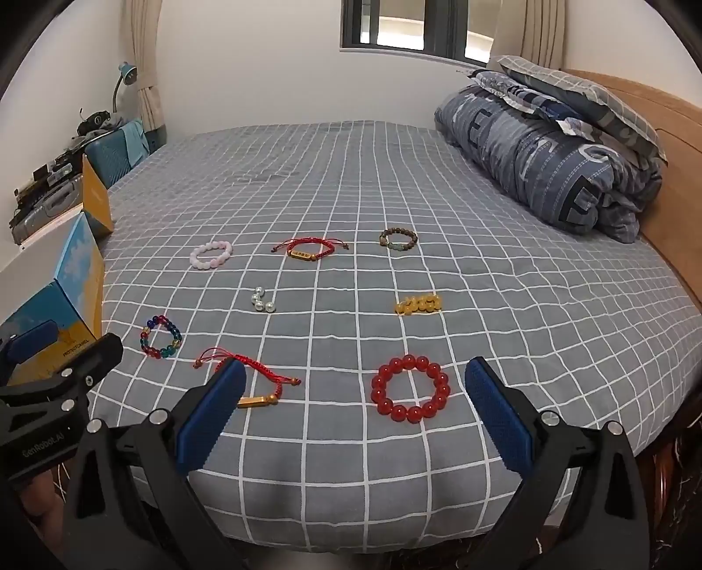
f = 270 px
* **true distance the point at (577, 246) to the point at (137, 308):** 803 millimetres.
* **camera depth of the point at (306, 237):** 408 millimetres.
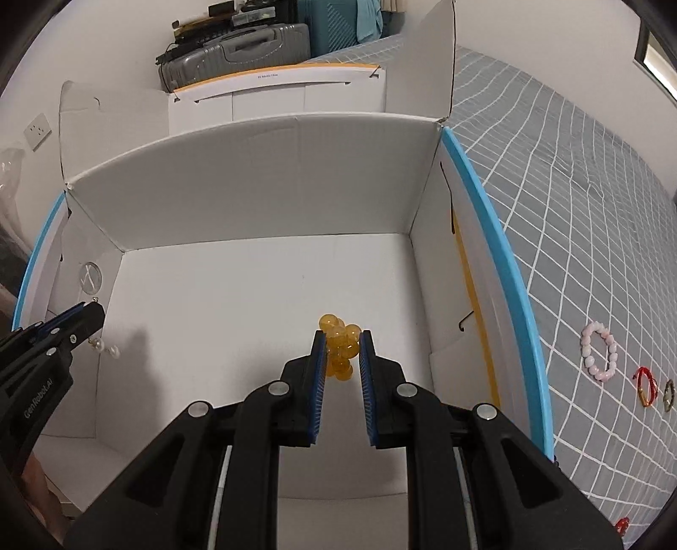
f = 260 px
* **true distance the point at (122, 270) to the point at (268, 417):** 286 millimetres.
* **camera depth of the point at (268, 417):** 62 millimetres.
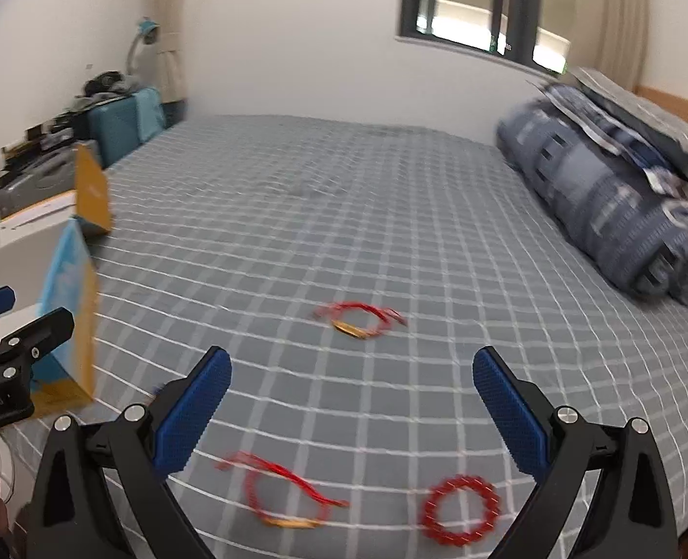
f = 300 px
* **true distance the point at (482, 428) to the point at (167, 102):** 1513 millimetres.
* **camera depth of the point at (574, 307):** 392 millimetres.
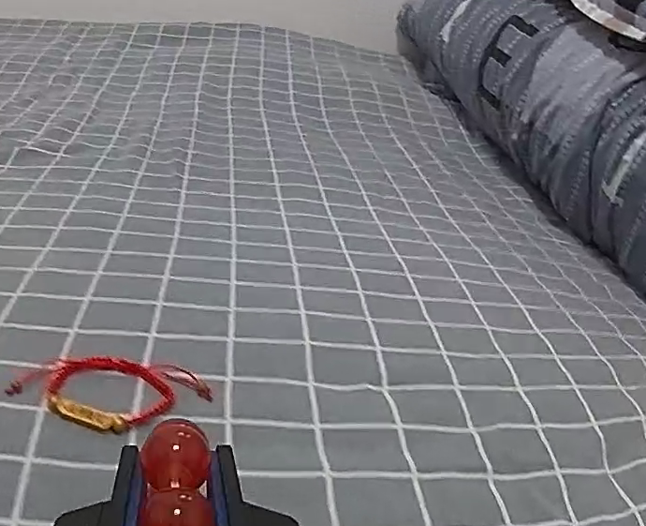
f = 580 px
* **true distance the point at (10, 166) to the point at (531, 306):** 544 millimetres.
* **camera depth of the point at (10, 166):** 557 millimetres.
